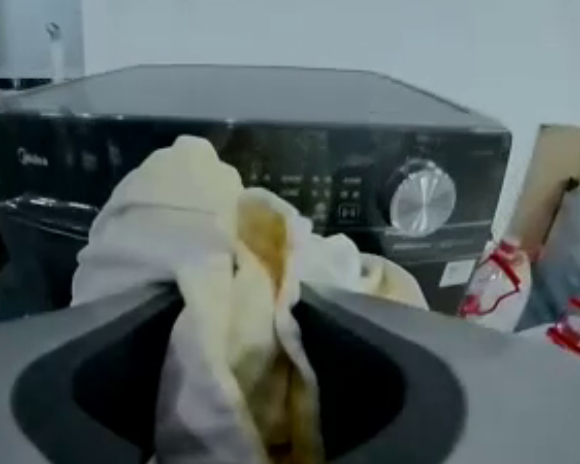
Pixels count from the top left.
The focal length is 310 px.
Q1. In this picture, how far from the camera is pixel x=424, y=238?
A1. 30.7 cm

Q2. Find the depth of pixel x=238, y=104.
A2. 25.7 cm

Q3. Compared with pixel x=19, y=254, is pixel x=19, y=110 farther from the camera? Yes or no?
A3. no

Q4. depth of pixel x=465, y=232
A4. 31.1 cm

Q5. If I'm looking through this camera, how far away is pixel x=201, y=13?
A5. 76.2 cm

